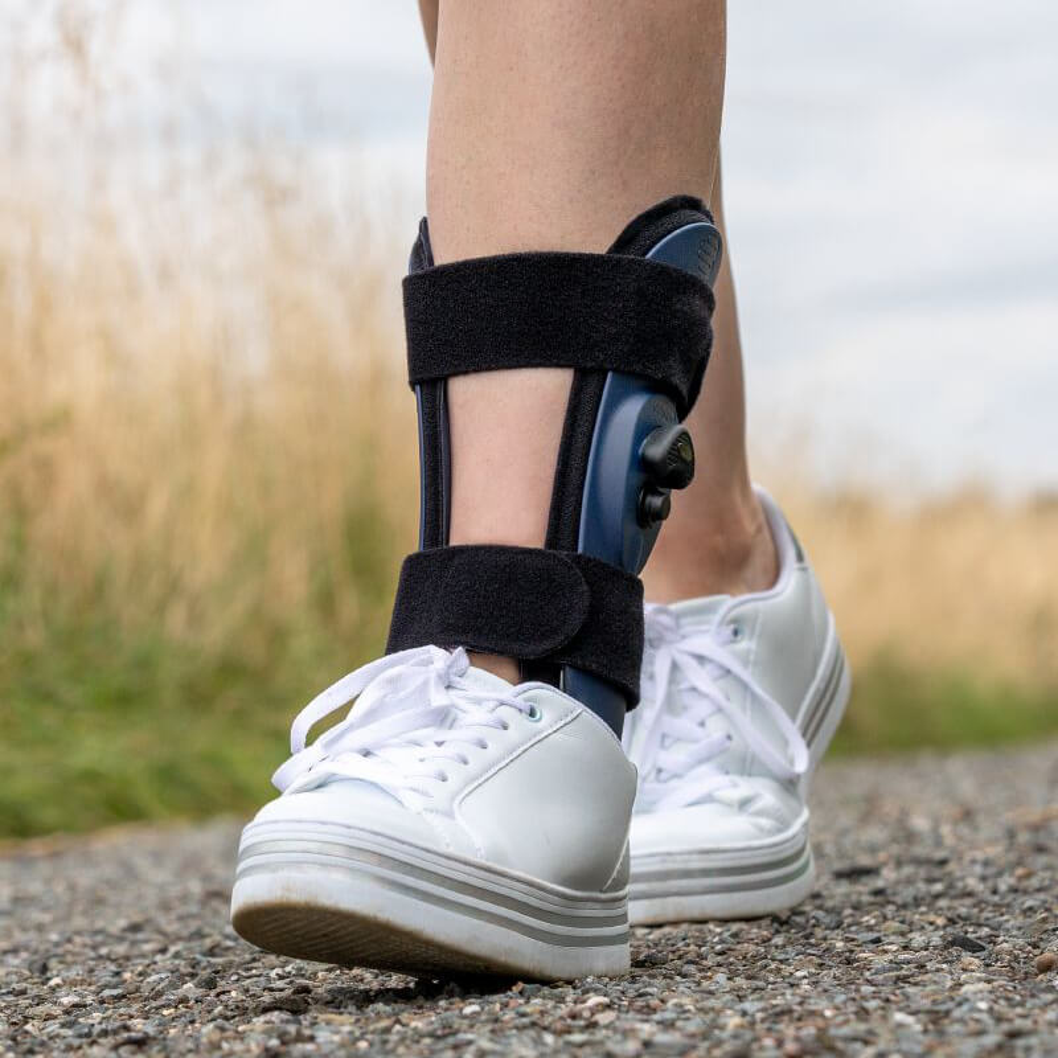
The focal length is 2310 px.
[request] From where this photo was taken, how far away is the white sneaker at pixel (x=732, y=743), in centimetres? Tell me briefly.
[reply] 108.7 cm from the camera.
[request] What's the range from the camera to the ankle brace, in centimetres? Tell me briefly.
[reply] Close to 88.5 cm.
[request] What's the camera depth reading for the spot at (x=319, y=844), in centimetres? Answer in a sentence.
[reply] It's roughly 79.9 cm from the lens.
[request] is the rubber shoe sole at pixel (x=414, y=909) further away than 100 cm from cam
[reply] no
[request] How far off is the spot at (x=643, y=255) from whoever took this picture, in centimetres? Answer in a sentence.
[reply] It's about 89.3 cm away.
